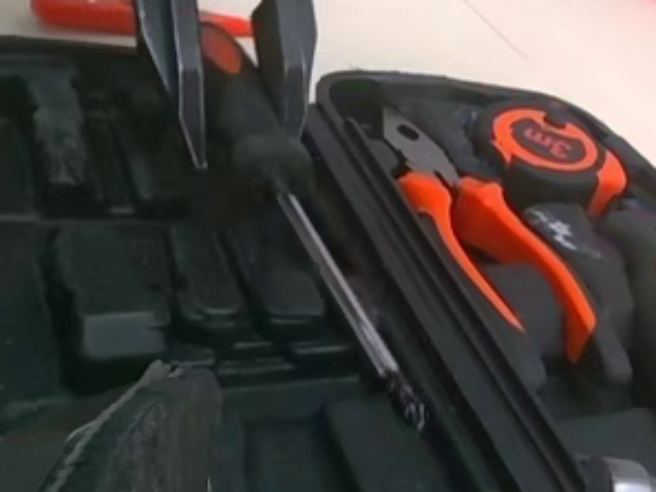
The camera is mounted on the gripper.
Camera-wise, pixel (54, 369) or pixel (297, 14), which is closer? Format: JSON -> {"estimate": "pixel (54, 369)"}
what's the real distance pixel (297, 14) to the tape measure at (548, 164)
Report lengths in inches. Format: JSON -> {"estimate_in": 4.5}
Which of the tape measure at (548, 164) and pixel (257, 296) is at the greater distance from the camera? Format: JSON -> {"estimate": "tape measure at (548, 164)"}
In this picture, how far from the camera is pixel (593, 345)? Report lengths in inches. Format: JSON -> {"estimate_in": 10.4}
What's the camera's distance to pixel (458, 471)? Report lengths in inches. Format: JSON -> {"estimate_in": 8.4}
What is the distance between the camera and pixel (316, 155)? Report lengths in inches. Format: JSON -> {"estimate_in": 11.9}
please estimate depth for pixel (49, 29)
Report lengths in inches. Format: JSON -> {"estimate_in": 15.6}
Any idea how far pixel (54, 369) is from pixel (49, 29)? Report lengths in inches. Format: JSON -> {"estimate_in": 8.4}
